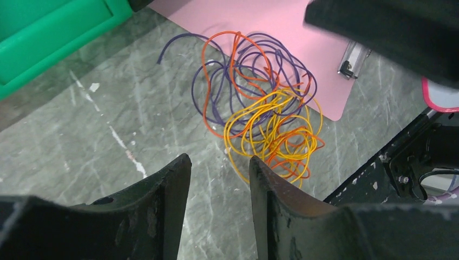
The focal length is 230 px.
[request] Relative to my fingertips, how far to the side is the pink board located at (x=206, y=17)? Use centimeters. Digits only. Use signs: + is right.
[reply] -1.8
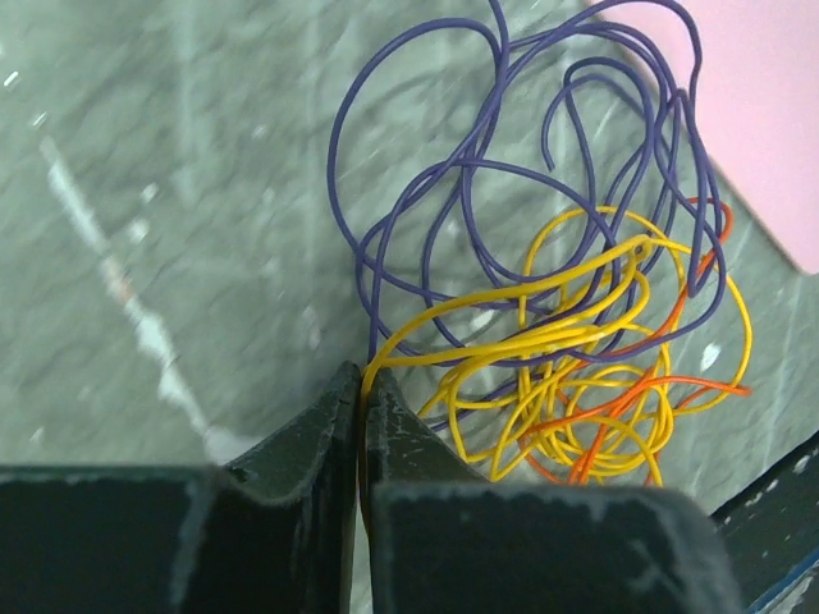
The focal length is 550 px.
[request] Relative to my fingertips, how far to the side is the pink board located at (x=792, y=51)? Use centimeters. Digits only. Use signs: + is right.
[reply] +14.7
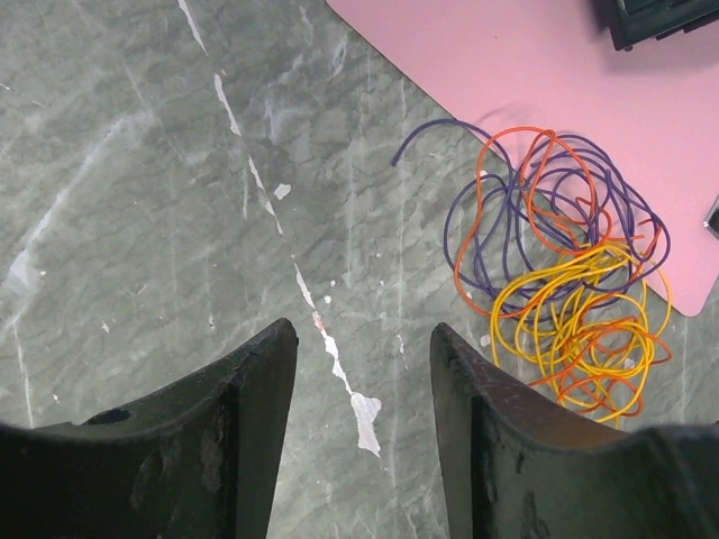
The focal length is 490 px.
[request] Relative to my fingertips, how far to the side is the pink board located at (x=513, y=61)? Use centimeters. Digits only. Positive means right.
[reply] +8.0
